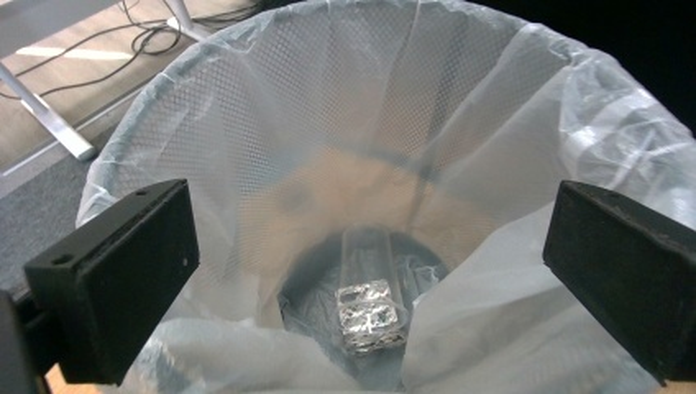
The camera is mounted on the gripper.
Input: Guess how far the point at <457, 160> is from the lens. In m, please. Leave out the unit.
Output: 0.265
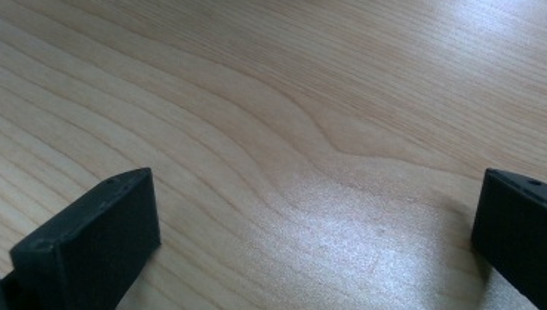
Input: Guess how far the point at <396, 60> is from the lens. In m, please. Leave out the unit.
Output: 0.126
